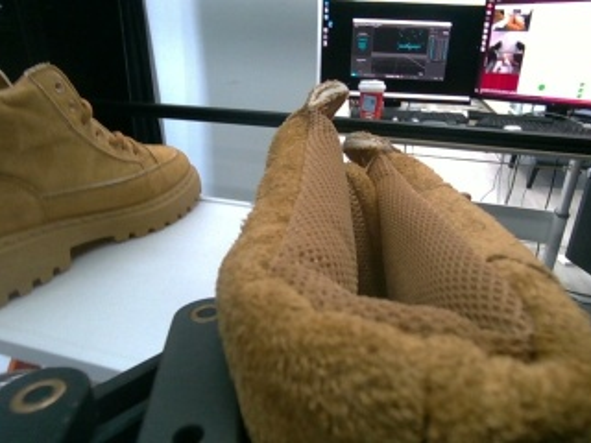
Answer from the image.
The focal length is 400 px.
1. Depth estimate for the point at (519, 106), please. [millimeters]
approximately 1494 mm
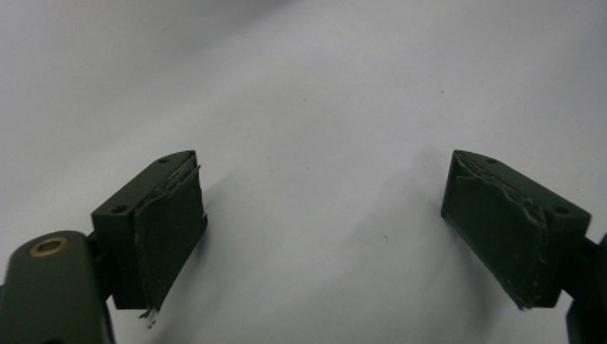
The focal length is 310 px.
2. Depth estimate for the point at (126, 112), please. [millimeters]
approximately 122 mm
